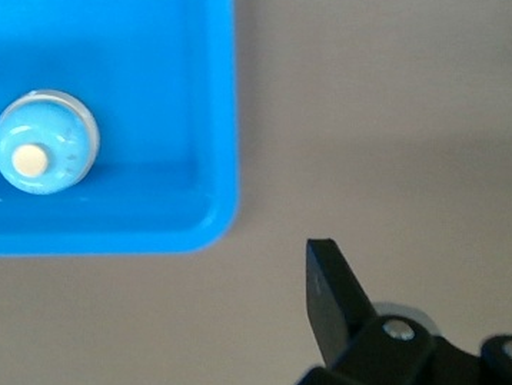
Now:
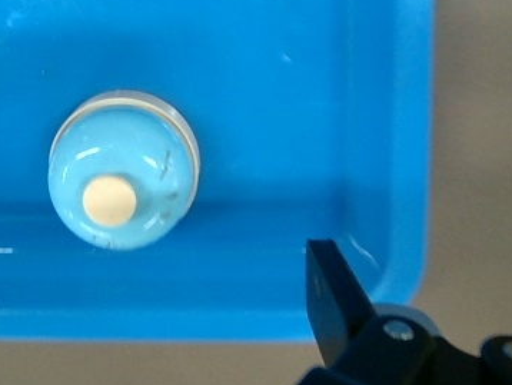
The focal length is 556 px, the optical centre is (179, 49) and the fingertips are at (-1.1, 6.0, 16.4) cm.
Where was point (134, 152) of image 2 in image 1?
[46, 130]
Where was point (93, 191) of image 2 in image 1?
[20, 155]
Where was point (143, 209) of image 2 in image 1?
[52, 166]
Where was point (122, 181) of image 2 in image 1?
[38, 148]
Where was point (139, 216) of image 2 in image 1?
[49, 171]
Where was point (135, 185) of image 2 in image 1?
[46, 151]
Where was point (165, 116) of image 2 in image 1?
[69, 106]
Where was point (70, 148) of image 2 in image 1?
[7, 127]
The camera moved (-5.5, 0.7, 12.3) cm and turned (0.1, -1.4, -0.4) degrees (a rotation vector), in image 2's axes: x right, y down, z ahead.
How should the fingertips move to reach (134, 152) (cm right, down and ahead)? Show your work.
In image 1: (46, 130)
Lens distortion: small
Corrected for the turn = (46, 130) rotated by (-0.1, 1.4, 0.4) degrees = (60, 130)
Parallax in x = 60 - 134 = -74 px
Pixels from centre = 60 - 179 = -119 px
Depth = (focal length * move right - pixels from centre * move ahead) / parallax = (556 * (-5.5) - (-119) * 12.3) / (-74) = (-3058 - (-1463.7)) / (-74) = -1594.3 / (-74) = 21.5 cm
Right of the camera = (x - centre x) * depth / focal length = (134 - 179) * 21.5 / 556 = -1.7 cm
Down from the camera = (y - centre y) * depth / focal length = (152 - 49) * 21.5 / 556 = 4.0 cm
From the fingertips = (right, down, depth) - fingertips = (-1.7, 4.0, 21.5) - (-1.1, 6.0, 16.4) = (-0.6, -2.0, 5.1) cm
If I closed now, would that point be between the fingertips? no
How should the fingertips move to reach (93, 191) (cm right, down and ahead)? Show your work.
In image 1: (20, 155)
Lens distortion: small
Corrected for the turn = (20, 155) rotated by (-0.1, 1.4, 0.4) degrees = (34, 154)
Parallax in x = 34 - 93 = -59 px
Pixels from centre = 34 - 179 = -145 px
Depth = (focal length * move right - pixels from centre * move ahead) / parallax = (556 * (-5.5) - (-145) * 12.3) / (-59) = (-3058 - (-1783.5)) / (-59) = -1274.5 / (-59) = 21.6 cm
Right of the camera = (x - centre x) * depth / focal length = (93 - 179) * 21.6 / 556 = -3.3 cm
Down from the camera = (y - centre y) * depth / focal length = (191 - 49) * 21.6 / 556 = 5.5 cm
From the fingertips = (right, down, depth) - fingertips = (-3.3, 5.5, 21.6) - (-1.1, 6.0, 16.4) = (-2.2, -0.5, 5.2) cm
If I closed now, would that point be between the fingertips? no
